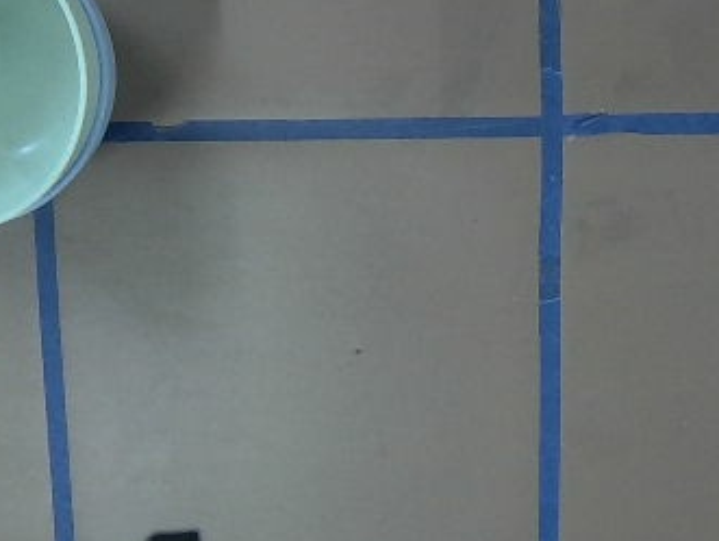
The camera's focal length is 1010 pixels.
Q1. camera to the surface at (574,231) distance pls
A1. 473 mm

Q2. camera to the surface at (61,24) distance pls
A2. 475 mm

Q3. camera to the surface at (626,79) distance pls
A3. 454 mm

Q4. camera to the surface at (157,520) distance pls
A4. 532 mm

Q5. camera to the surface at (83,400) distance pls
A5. 523 mm

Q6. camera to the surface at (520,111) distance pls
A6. 464 mm

